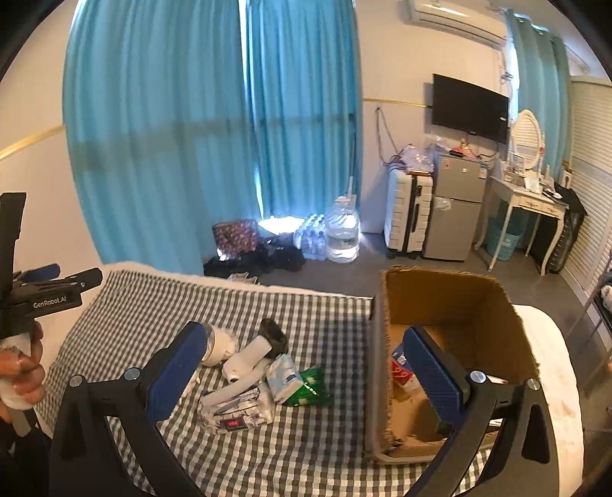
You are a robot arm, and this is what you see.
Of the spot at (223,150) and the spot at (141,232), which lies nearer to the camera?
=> spot at (141,232)
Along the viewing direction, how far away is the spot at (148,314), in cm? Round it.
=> 47
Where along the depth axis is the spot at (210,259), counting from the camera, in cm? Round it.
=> 157
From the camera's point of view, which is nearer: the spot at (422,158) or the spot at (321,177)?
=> spot at (422,158)
